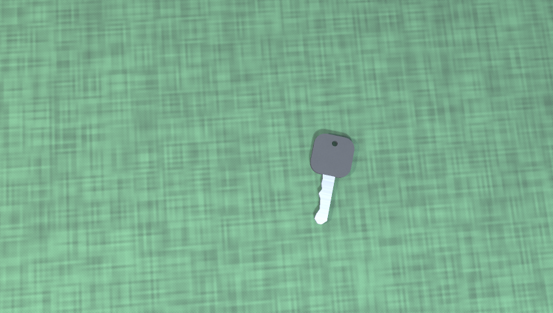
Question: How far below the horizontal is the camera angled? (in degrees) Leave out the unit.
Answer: 82

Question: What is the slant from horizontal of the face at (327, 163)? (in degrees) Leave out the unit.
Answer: 0

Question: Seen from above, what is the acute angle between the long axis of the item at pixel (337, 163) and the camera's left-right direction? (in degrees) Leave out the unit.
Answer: 78

